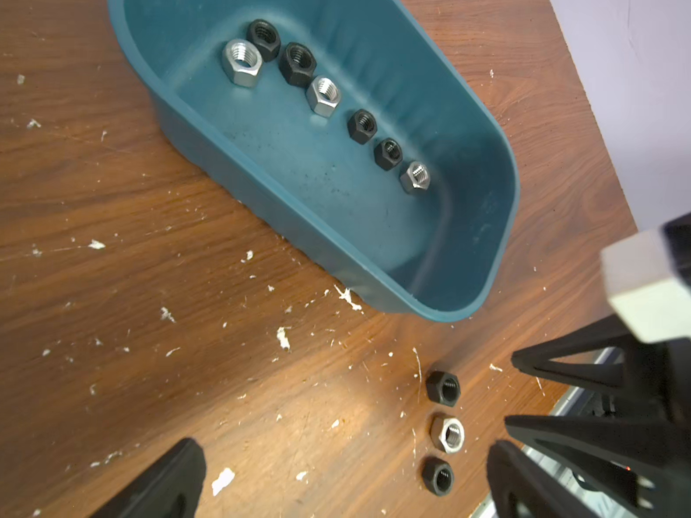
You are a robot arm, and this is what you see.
I'm the arm. In my wrist camera, how far is the silver nut at pixel (240, 55) above or below where I'm pointing (cm)? Number only. Use signs: + is down.

-12.5

gripper has to go left to reach the black nut at pixel (441, 383)?

no

Forward gap along the tool axis between gripper tips and the black nut at pixel (441, 383) (cm)? Number only.

11.1

Should the end effector go left or right so it's aligned with the silver nut at pixel (240, 55)?

left

What's the camera depth reading for the silver nut at pixel (240, 55) (cm)? Number only.

20.5

